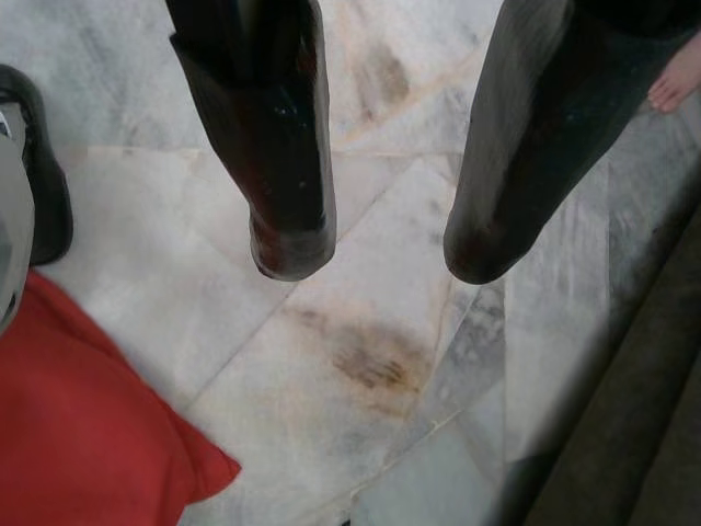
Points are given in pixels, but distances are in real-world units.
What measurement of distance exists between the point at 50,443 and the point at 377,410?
0.405 metres

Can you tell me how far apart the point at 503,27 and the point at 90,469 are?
0.411 meters

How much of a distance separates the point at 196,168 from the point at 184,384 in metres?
0.255

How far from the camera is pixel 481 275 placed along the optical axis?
0.094 meters

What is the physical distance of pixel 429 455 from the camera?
2.181 ft

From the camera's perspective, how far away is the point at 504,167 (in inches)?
2.56

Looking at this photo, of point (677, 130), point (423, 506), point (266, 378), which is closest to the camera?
point (266, 378)

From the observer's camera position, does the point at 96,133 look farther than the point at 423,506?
No

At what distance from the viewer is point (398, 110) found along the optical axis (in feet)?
2.068

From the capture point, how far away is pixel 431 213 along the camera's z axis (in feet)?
2.171

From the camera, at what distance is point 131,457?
1.233ft

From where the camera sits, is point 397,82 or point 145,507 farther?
point 397,82

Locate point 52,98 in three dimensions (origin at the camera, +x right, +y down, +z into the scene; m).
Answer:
(-0.314, -0.177, 0.443)

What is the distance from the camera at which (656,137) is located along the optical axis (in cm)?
93.7

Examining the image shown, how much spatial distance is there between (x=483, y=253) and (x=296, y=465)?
55.8cm

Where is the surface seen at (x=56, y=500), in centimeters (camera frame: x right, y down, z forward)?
(-21.6, 16.9, 31.1)

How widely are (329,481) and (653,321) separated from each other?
1.987 feet

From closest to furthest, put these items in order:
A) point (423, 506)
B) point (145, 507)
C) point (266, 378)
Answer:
point (145, 507) → point (266, 378) → point (423, 506)

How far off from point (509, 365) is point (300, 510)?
41.0 cm

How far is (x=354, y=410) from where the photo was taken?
0.607 meters

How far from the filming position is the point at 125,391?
0.409m

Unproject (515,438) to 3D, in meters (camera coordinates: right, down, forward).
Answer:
(0.282, 0.298, 0.748)

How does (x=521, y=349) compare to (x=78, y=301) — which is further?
(x=521, y=349)
